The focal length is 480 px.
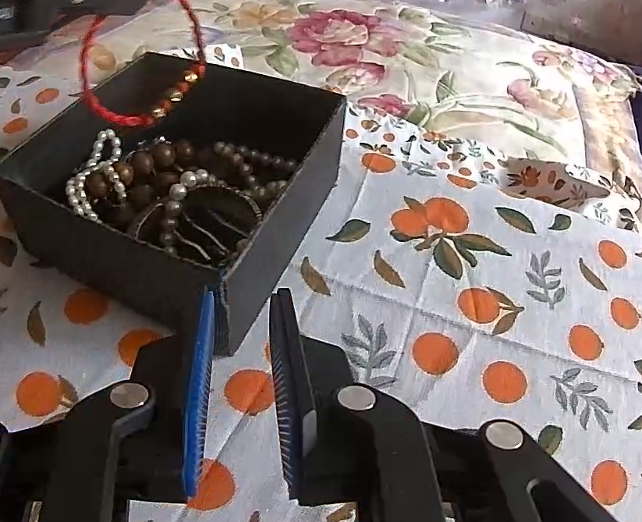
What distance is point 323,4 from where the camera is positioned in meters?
1.12

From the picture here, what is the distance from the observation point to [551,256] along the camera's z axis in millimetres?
248

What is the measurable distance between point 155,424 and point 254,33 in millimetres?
1058

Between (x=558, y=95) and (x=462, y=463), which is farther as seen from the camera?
(x=558, y=95)

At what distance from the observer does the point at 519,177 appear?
2.342ft

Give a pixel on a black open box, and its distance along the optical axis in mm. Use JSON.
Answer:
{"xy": [118, 260], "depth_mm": 172}

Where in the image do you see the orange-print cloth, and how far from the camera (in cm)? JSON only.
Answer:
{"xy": [516, 283], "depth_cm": 23.4}

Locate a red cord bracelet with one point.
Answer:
(118, 118)

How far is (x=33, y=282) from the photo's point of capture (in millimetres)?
206

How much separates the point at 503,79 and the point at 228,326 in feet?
3.16

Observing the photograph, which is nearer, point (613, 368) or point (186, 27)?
point (613, 368)

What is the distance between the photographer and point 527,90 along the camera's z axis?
915 millimetres

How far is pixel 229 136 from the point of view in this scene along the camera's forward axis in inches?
10.41

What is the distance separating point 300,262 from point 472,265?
3.48 inches

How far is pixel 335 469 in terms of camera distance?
0.08 meters

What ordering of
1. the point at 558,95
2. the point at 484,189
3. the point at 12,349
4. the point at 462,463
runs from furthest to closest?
the point at 558,95
the point at 484,189
the point at 12,349
the point at 462,463

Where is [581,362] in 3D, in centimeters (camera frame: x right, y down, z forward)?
(12.7, 5.2, 20.5)

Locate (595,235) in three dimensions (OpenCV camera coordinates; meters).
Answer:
(0.169, -0.009, 0.260)

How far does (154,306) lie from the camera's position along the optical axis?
187 millimetres

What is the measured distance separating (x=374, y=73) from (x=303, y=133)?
2.400 feet
